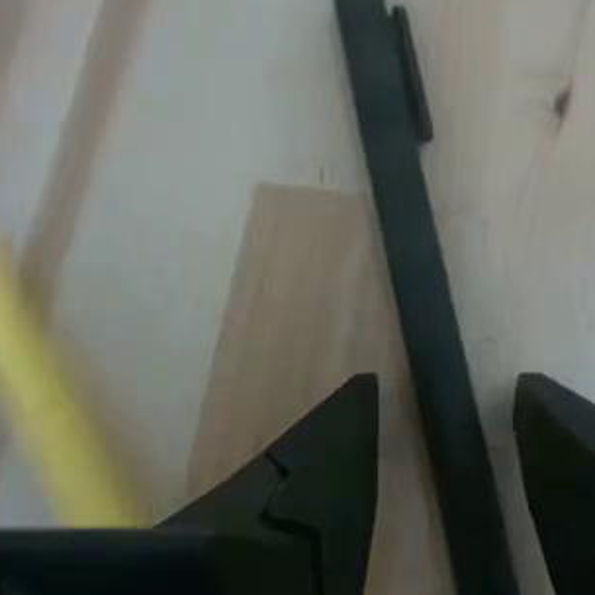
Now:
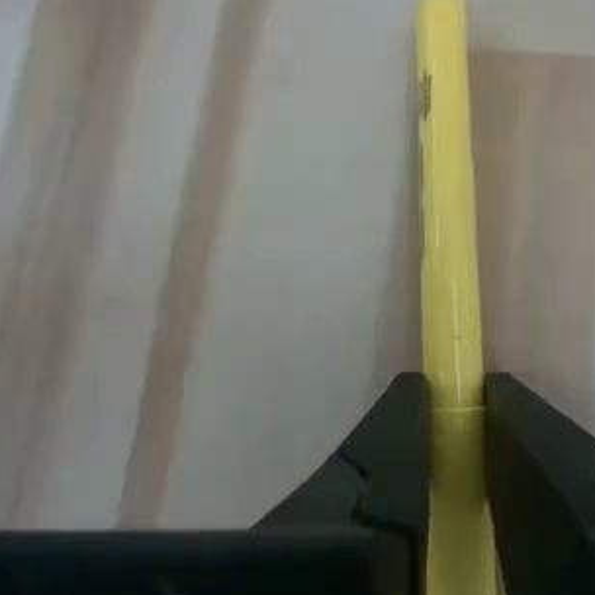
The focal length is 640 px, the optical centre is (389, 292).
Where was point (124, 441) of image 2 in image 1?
out of view
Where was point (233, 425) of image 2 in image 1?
hidden
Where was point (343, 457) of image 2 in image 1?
on the gripper
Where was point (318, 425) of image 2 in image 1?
hidden
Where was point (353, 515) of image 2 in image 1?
on the gripper
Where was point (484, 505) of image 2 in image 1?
on the gripper
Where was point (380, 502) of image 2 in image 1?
on the gripper
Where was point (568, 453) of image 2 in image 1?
on the gripper
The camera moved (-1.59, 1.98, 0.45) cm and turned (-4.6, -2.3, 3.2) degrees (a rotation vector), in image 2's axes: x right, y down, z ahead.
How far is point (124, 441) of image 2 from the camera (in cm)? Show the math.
In image 1: out of view, so can't triangulate
Estimated depth ≈ 11.4 cm
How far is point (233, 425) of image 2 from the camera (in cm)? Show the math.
In image 1: hidden, so can't triangulate
Estimated depth ≈ 11.1 cm
